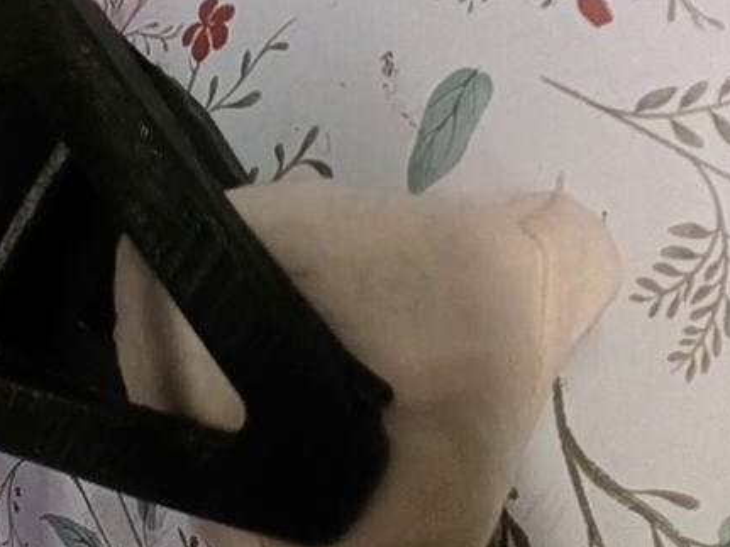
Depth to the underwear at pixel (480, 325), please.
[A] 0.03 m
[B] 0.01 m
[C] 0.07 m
C
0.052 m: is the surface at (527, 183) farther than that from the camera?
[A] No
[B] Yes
B
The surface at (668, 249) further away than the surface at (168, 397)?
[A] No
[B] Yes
B
